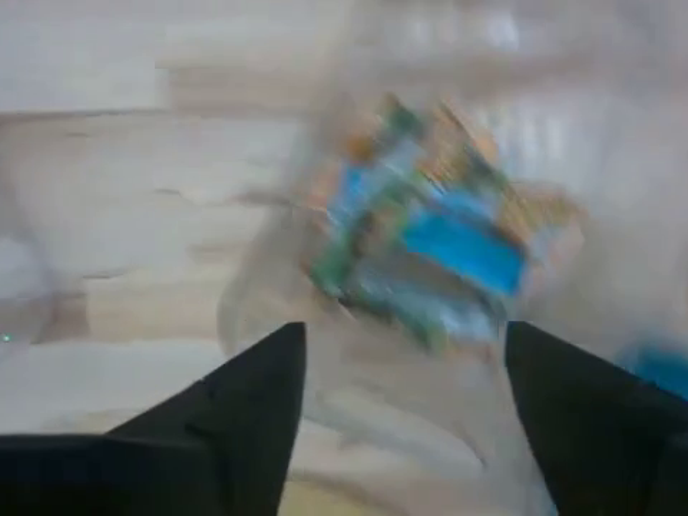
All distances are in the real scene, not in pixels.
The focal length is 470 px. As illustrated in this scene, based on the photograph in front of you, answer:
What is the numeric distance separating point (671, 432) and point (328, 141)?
0.227 m

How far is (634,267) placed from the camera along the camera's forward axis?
0.273 metres

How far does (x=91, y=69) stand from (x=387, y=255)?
0.189m

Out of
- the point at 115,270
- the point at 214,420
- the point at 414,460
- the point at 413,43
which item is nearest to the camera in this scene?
the point at 214,420

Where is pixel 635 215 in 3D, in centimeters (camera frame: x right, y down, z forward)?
(17.4, -2.5, 26.8)

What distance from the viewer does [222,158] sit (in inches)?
10.36

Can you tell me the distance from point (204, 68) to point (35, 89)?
92mm

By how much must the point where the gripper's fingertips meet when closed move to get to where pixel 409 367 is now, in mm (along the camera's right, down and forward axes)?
(25, 48, 175)

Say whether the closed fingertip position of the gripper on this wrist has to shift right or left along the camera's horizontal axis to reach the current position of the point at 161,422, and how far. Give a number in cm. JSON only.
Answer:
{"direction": "left", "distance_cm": 3.9}

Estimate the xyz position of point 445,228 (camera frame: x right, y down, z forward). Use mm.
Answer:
(54, -16, 247)

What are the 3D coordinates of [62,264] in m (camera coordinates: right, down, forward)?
(-0.162, 0.004, 0.273)

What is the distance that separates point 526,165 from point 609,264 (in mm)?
80

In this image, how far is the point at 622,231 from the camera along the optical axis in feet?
0.884

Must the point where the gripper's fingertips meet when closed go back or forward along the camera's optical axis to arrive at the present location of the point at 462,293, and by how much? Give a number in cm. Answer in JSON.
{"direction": "forward", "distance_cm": 14.9}

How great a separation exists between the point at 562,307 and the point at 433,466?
0.130 metres

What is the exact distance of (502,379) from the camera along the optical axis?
28.5cm

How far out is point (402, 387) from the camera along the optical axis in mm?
286

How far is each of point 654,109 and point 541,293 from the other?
123 millimetres

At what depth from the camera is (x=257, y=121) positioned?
26.0cm

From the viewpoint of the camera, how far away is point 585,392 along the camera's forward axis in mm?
73

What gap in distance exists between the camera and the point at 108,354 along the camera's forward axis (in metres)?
0.282

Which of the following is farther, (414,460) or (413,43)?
(414,460)

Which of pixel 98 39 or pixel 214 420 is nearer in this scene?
pixel 214 420

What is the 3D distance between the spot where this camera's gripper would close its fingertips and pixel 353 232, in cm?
15.4

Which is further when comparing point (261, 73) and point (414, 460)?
point (414, 460)

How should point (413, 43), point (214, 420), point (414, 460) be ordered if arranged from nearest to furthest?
point (214, 420) < point (413, 43) < point (414, 460)

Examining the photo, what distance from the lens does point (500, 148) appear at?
0.262 metres
